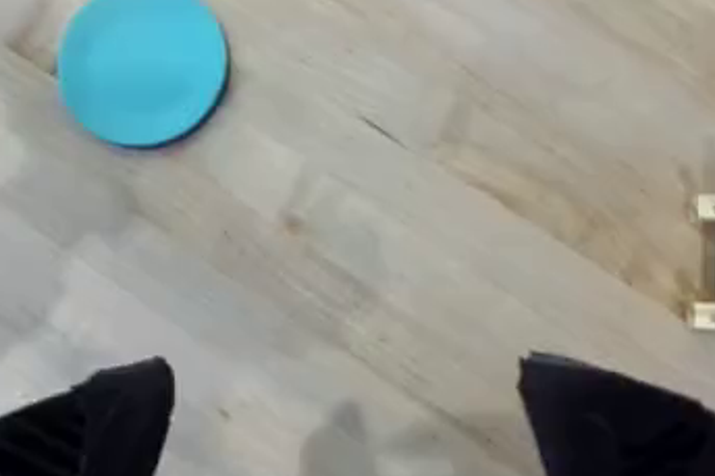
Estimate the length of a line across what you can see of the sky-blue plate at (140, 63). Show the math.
Physical size ≈ 11.5 cm
Edge pixels: (59, 64), (227, 64)
Apparent size = 227 − 59 = 168 px
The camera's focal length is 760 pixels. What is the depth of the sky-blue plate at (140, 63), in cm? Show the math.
Depth = focal length × physical size / apparent size = 760 × 11.5 / 168 = 52.0 cm
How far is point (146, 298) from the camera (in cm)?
49.9
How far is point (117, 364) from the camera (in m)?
0.504
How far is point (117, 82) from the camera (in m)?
0.511
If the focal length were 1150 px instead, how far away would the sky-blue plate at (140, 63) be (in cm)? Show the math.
Depth = focal length × physical size / apparent size = 1150 × 11.5 / 168 = 78.7 cm
